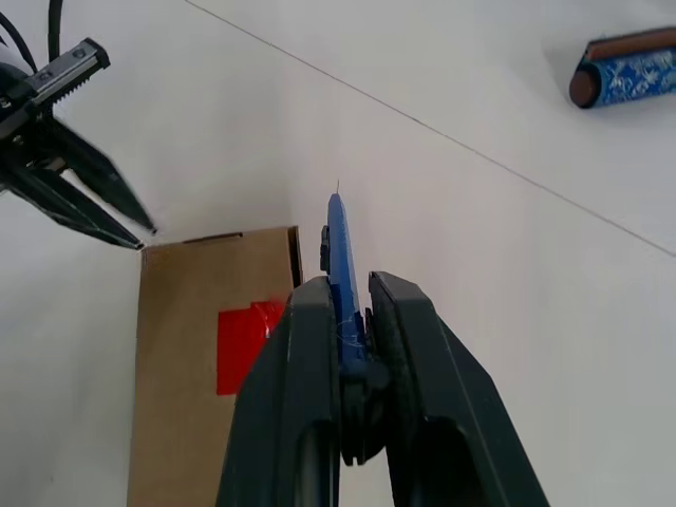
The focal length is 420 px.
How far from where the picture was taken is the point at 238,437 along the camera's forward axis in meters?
0.057

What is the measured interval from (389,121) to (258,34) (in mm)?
179

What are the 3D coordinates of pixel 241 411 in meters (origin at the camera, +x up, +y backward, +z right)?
(-0.023, -0.060, -0.013)

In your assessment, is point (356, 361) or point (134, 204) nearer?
point (356, 361)

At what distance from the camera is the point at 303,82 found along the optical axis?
15.32 inches

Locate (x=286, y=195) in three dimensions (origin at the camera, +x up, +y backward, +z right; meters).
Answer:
(0.044, -0.329, -0.035)

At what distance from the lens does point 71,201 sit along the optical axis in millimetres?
188

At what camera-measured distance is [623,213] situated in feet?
0.988

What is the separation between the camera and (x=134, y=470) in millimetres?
197

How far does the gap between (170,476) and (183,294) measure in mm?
91

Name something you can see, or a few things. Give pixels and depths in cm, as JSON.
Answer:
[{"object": "blue cutter", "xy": [340, 264], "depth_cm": 9.9}]

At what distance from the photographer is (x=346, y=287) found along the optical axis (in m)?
0.092

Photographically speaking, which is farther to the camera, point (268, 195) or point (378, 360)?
point (268, 195)

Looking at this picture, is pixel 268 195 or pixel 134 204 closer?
pixel 134 204

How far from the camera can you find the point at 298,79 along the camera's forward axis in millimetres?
391

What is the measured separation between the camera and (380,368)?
0.070 metres

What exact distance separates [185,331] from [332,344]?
17.7cm

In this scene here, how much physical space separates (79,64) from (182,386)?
0.166 meters
